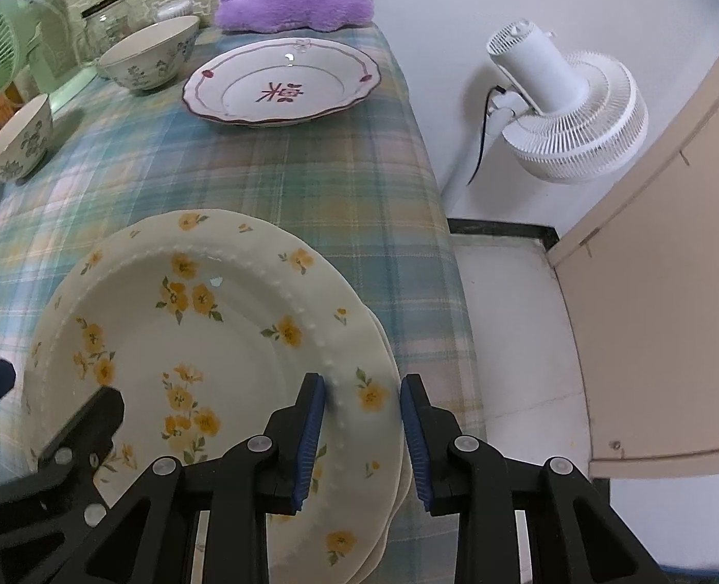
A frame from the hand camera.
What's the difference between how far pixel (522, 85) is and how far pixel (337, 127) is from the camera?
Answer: 119 millimetres
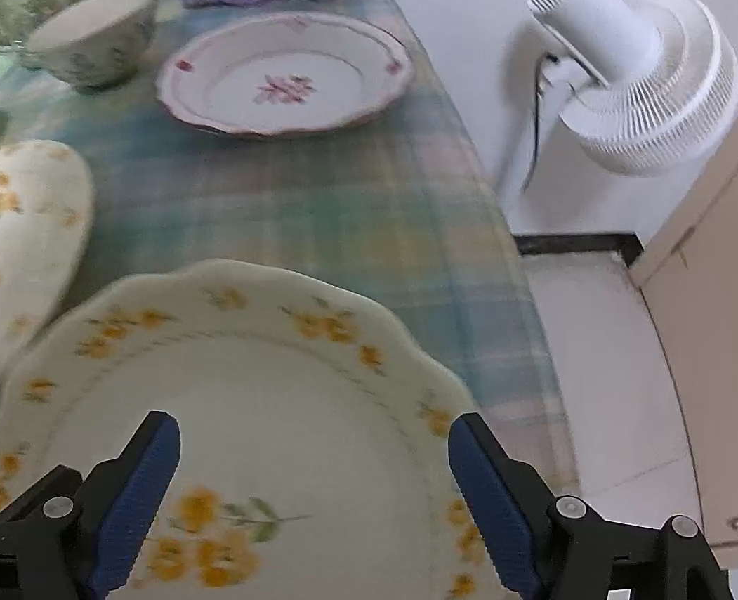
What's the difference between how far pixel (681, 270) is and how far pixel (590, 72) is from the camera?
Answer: 500 millimetres
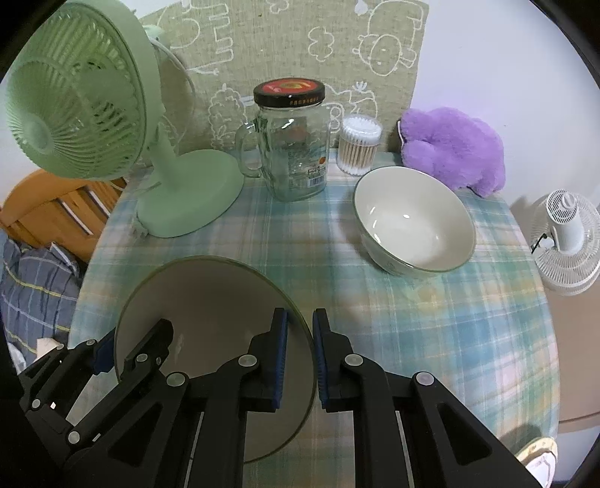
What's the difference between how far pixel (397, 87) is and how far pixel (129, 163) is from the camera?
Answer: 98 millimetres
